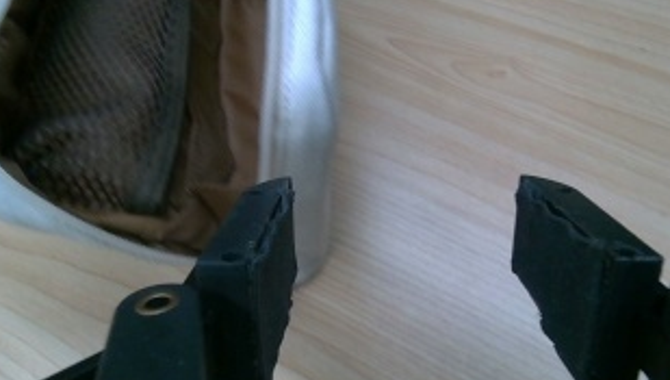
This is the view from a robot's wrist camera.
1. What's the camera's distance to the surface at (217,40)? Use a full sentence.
The surface at (217,40) appears at a camera distance of 0.26 metres.
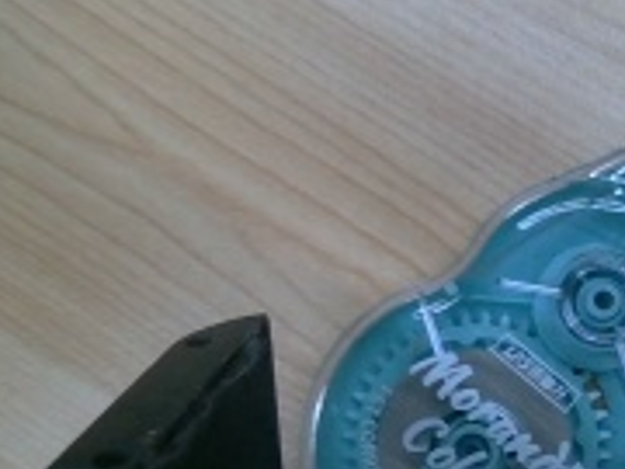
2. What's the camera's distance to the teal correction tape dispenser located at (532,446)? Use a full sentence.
The teal correction tape dispenser located at (532,446) appears at a camera distance of 0.10 metres.
